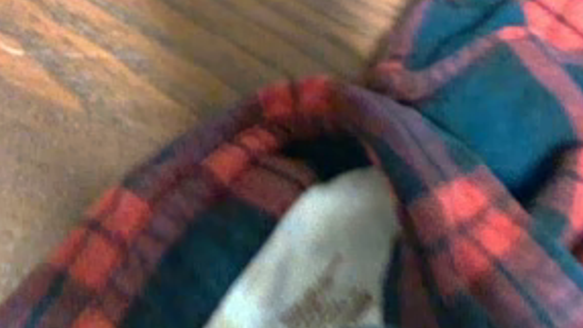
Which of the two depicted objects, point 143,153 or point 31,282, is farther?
point 143,153

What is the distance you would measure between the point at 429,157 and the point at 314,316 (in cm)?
5.4

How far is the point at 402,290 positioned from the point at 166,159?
7.8cm

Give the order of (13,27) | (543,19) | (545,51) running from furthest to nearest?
(543,19) > (545,51) > (13,27)

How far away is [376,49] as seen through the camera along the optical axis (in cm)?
24.2

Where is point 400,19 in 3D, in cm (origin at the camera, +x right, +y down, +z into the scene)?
(4.2, -5.5, 24.9)

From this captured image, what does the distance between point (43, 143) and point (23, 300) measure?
0.04m

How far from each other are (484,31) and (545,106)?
0.123ft

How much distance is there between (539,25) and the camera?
25.1 cm

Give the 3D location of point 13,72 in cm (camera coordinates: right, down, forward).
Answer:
(-7.8, -2.6, 20.2)

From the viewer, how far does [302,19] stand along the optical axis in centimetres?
23.5

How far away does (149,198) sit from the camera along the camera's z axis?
7.61 inches

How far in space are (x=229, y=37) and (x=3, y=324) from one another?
0.11 m

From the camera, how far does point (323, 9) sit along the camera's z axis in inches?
9.41

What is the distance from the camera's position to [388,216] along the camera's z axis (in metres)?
0.19

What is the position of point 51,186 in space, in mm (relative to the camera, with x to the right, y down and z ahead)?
(-66, 6, 198)

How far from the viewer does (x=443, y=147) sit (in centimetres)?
19.1

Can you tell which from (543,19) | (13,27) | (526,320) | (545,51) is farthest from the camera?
(543,19)

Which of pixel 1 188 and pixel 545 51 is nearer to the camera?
pixel 1 188

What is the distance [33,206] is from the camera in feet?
0.64

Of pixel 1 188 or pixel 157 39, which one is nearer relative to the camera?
pixel 1 188

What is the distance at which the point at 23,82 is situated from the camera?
20.2cm
